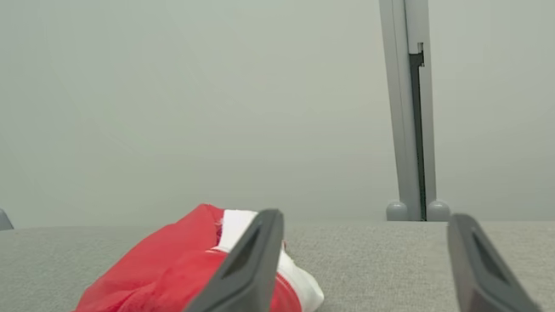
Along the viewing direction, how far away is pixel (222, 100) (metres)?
0.749m
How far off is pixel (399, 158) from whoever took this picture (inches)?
26.0in
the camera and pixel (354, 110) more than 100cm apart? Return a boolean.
false
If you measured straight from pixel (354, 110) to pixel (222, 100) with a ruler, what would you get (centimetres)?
22.9cm
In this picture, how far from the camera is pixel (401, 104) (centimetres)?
62.8cm
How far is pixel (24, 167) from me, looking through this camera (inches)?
39.7in
